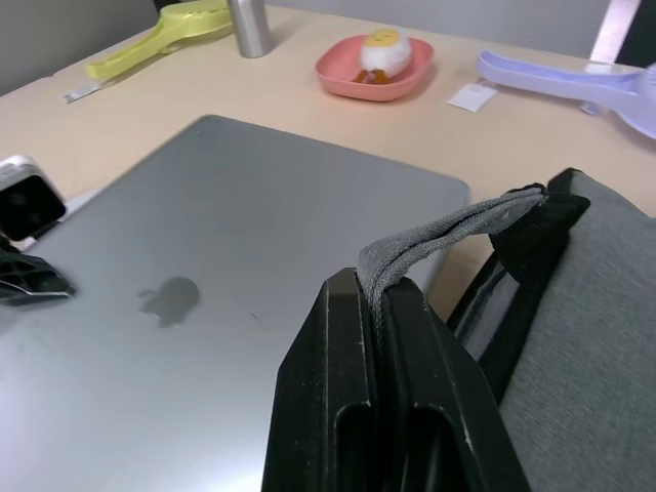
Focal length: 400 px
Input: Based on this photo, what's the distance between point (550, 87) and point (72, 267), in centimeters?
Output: 49.6 centimeters
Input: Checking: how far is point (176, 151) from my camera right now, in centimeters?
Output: 29.6 centimeters
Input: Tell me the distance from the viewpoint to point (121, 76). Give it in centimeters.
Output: 60.8 centimeters
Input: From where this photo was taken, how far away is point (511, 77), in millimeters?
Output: 471 millimeters
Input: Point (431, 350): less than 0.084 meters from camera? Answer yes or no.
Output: yes
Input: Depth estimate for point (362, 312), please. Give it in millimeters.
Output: 73 millimeters
